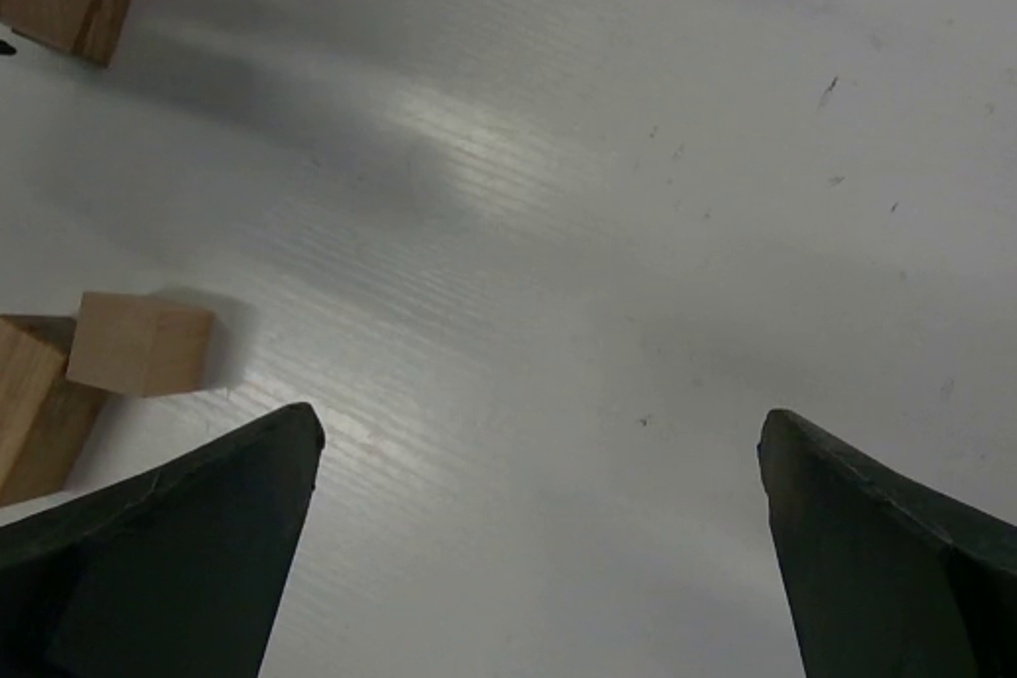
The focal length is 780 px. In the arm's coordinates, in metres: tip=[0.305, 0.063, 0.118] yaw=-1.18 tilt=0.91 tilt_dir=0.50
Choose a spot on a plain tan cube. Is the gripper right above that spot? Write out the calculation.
Plain tan cube: pixel (138, 343)
Spot straight below the gripper: (597, 392)
Gap right in the picture ≈ -0.145 m
Gap up in the picture ≈ 0.016 m
Picture right, in the arm's axes = (cos(yaw), sin(yaw)) = (cos(-1.18), sin(-1.18)) = (0.381, -0.925)
Picture up, in the arm's axes = (-sin(yaw), cos(yaw)) = (0.925, 0.381)
Move = gap right * picture right + gap up * picture up = -0.145 * (0.381, -0.925) + 0.016 * (0.925, 0.381) = (-0.040, 0.140) m
Target = tip + move = (0.305, 0.063) + (-0.040, 0.140) = (0.265, 0.203) m
Length of the move = sqrt((-0.040)^2 + 0.140^2) = 0.146 m
Lined up (within 0.02 m)? 0.146 >= 0.02, so no
